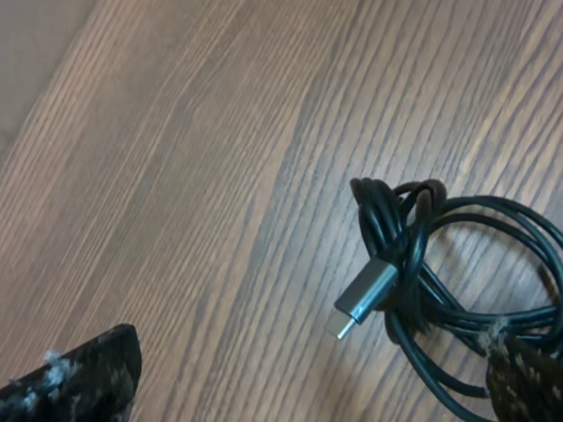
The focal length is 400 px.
What distance separates the spot at (423, 166) from the camera? Report lengths in inches.
9.6in or so.

Determine whether the spot at (180, 384) or the spot at (245, 53) is closer to the camera.
Looks like the spot at (180, 384).

Between the spot at (180, 384) and the spot at (423, 166), how far is it? Report lengths in inches.
It comes to 8.3in.

From the camera's point of view, is the spot at (168, 305) more than 4.8in away?
Yes.

Please tell me the depth of the spot at (324, 240) as seen from the camera. Report lengths in inches.
10.1in, roughly.

